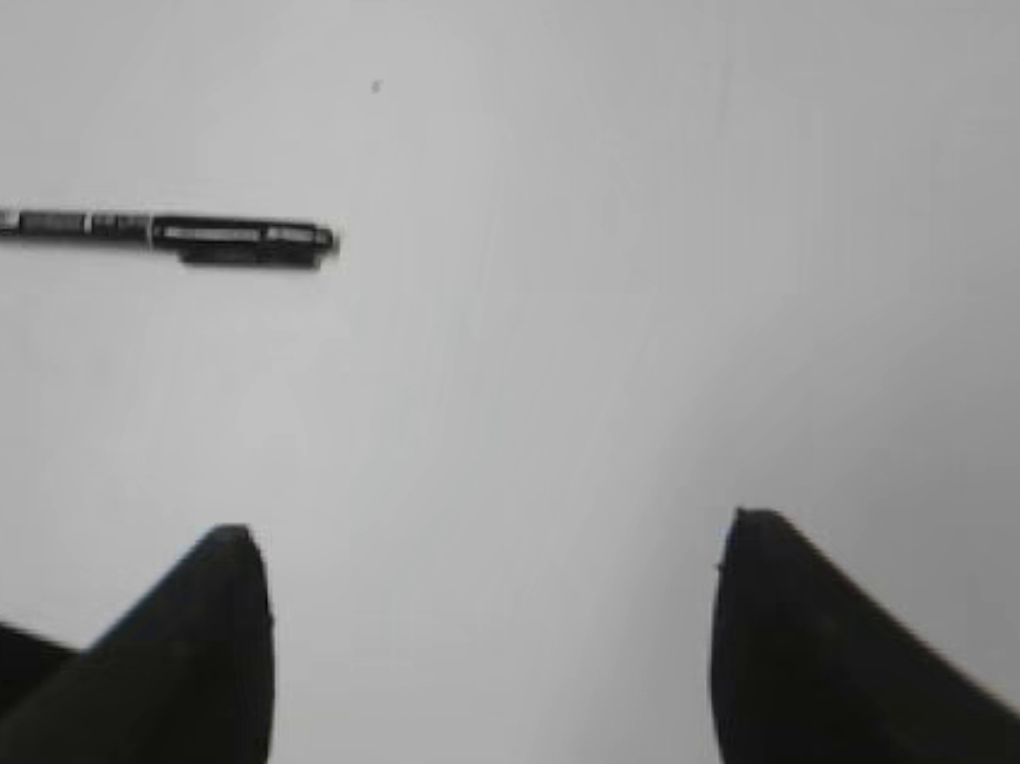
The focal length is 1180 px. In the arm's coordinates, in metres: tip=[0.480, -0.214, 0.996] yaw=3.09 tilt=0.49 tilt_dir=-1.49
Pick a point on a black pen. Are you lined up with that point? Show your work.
Black pen: pixel (95, 227)
Where the gripper would land: (538, 496)
Offset right in the picture ≈ -0.121 m
Offset up in the picture ≈ 0.075 m
Picture right, in the arm's axes = (cos(yaw), sin(yaw)) = (cos(3.09), sin(3.09)) = (-0.999, 0.052)
Picture up, in the arm's axes = (-sin(yaw), cos(yaw)) = (-0.052, -0.999)
Move = offset right * picture right + offset up * picture up = -0.121 * (-0.999, 0.052) + 0.075 * (-0.052, -0.999) = (0.117, -0.081) m
New position = tip + move = (0.480, -0.214) + (0.117, -0.081) = (0.597, -0.295) m
Distance to move = sqrt(0.117^2 + (-0.081)^2) = 0.142 m
Lined up (within 0.02 m)? 0.142 >= 0.02, so no
